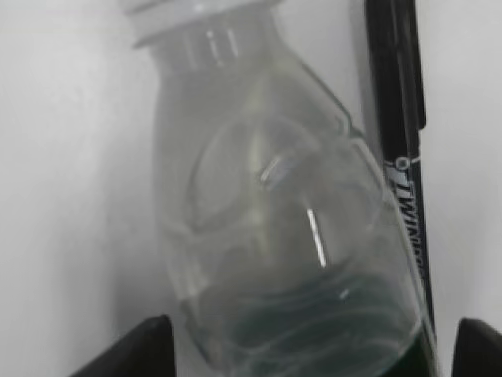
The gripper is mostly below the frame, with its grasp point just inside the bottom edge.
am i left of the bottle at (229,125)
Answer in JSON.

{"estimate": false}

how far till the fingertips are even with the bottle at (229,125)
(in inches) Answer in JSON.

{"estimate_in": 1.3}

